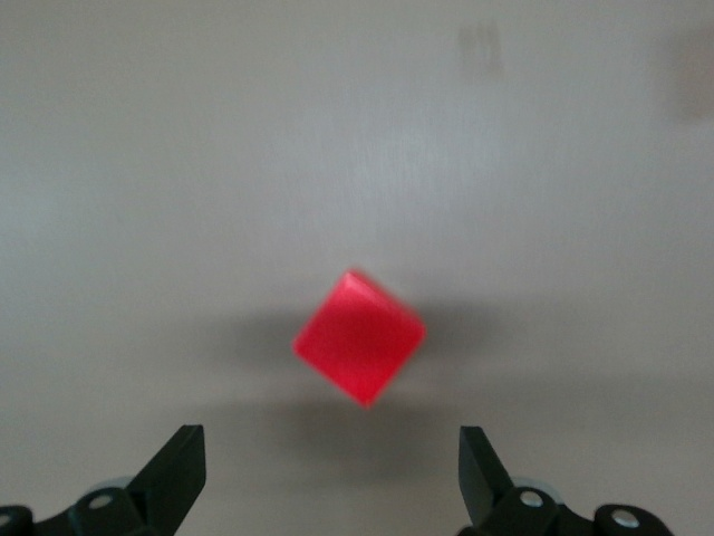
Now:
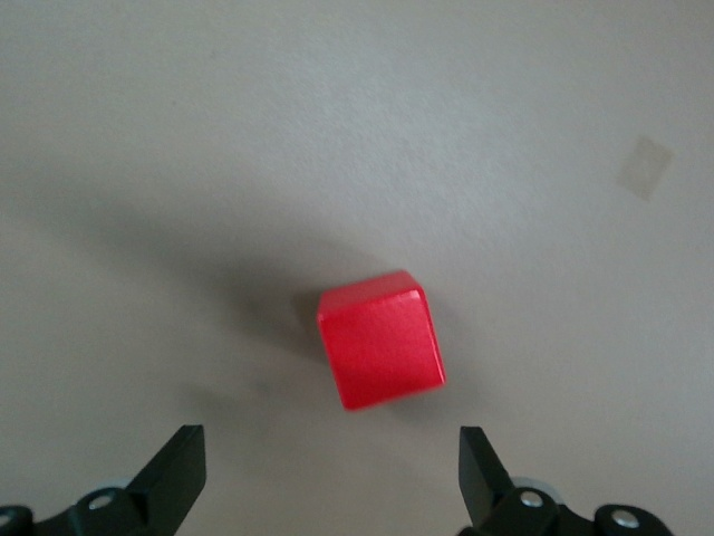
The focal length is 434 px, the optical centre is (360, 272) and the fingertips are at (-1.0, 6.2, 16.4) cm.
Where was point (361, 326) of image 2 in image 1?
[327, 332]
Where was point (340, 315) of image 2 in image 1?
[306, 334]
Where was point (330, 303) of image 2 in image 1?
[301, 330]
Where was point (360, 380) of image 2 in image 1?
[354, 373]
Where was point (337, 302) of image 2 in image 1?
[305, 326]
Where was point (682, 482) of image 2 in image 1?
out of view
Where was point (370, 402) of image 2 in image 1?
[379, 386]
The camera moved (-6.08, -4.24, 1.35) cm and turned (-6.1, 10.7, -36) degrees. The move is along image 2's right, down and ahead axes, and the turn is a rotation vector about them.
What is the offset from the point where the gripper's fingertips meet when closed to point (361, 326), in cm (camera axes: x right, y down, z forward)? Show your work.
In image 1: (327, 332)
Lens distortion: small
Without the rotation = (327, 332) rotated by (6.1, -10.7, 36) degrees = (233, 233)
Shift in x = 233 - 361 = -128 px
Pixels from centre = 233 - 360 = -127 px
Depth = (focal length * move right - pixels from centre * move ahead) / shift = (434 * (-6.08) - (-127) * 1.35) / (-128) = (-2638.72 - (-171.45)) / (-128) = -2467.27 / (-128) = 19.3 cm
Right of the camera = (x - centre x) * depth / focal length = (361 - 360) * 19.3 / 434 = 0.0 cm
Down from the camera = (y - centre y) * depth / focal length = (326 - 272) * 19.3 / 434 = 2.4 cm
Offset = (right, down, depth) - fingertips = (0.0, 2.4, 19.3) - (-1.0, 6.2, 16.4) = (1.0, -3.8, 2.9) cm
Between the fingers? no
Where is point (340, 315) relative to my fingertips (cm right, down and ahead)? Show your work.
In image 1: (306, 334)
Lens distortion: small
Without the rotation = (306, 334) rotated by (6.1, -10.7, 36) degrees = (213, 221)
Shift in x = 213 - 340 = -127 px
Pixels from centre = 213 - 360 = -147 px
Depth = (focal length * move right - pixels from centre * move ahead) / shift = (434 * (-6.08) - (-147) * 1.35) / (-127) = (-2638.72 - (-198.45)) / (-127) = -2440.27 / (-127) = 19.2 cm
Right of the camera = (x - centre x) * depth / focal length = (340 - 360) * 19.2 / 434 = -0.9 cm
Down from the camera = (y - centre y) * depth / focal length = (315 - 272) * 19.2 / 434 = 1.9 cm
Offset = (right, down, depth) - fingertips = (-0.9, 1.9, 19.2) - (-1.0, 6.2, 16.4) = (0.1, -4.3, 2.8) cm
Between the fingers? no
